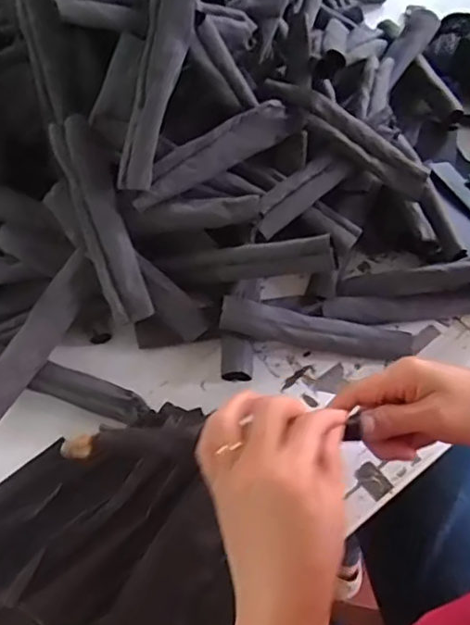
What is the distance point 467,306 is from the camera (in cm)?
57.4

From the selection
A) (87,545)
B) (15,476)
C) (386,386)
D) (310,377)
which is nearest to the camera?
(386,386)

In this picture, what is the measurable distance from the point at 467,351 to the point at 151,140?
36.6cm

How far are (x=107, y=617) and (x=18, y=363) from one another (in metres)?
0.229

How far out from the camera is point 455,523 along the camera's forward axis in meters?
0.548

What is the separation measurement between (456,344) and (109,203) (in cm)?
36.7

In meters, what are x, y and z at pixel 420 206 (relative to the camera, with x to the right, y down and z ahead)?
(0.186, -0.105, 0.577)

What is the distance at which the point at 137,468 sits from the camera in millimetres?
479

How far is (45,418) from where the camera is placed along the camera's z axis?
0.536 meters

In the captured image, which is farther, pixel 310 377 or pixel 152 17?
pixel 310 377

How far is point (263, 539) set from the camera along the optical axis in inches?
12.64

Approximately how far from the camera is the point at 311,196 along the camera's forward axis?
0.576 m

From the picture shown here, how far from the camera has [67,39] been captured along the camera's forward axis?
52.7 centimetres

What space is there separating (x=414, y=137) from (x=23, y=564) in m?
0.587

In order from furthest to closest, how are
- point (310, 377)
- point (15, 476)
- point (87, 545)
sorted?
1. point (310, 377)
2. point (15, 476)
3. point (87, 545)

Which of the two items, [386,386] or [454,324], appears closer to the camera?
[386,386]

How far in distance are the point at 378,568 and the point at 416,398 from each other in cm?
26.9

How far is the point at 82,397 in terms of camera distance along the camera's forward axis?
53.3cm

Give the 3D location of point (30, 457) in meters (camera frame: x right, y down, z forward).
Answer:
(-0.179, 0.128, 0.521)

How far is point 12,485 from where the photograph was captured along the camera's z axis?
1.667ft

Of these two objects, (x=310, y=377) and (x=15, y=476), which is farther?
(x=310, y=377)

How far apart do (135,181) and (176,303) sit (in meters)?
0.117

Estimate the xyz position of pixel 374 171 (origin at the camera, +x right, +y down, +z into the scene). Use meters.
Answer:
(0.138, -0.139, 0.574)
